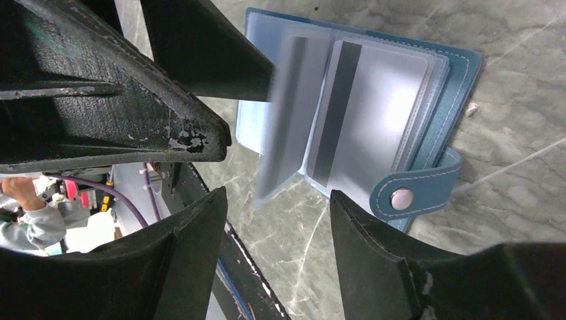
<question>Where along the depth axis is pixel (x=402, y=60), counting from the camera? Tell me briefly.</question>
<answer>13.7 centimeters, roughly.</answer>
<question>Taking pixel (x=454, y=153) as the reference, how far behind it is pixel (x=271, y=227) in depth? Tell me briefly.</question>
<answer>The gap is 12.6 centimeters.</answer>
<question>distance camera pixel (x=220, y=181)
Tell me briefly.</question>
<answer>I'd estimate 32.1 centimeters.</answer>
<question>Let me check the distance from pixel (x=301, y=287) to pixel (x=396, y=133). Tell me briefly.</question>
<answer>Roughly 15.7 centimeters.</answer>
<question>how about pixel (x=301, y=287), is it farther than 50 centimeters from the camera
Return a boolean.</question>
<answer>False</answer>
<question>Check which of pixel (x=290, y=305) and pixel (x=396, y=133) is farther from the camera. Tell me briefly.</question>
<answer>Pixel (x=290, y=305) is further.</answer>
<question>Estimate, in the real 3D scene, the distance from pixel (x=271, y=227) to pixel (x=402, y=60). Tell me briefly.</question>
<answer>The distance is about 17.6 centimeters.</answer>
